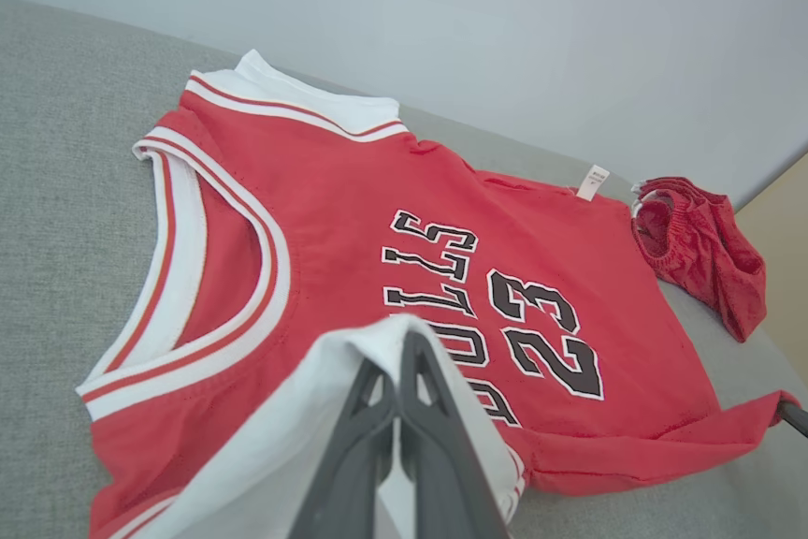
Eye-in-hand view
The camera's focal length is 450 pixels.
### The red garment at pixel (699, 254): how long?
15.1 centimetres.

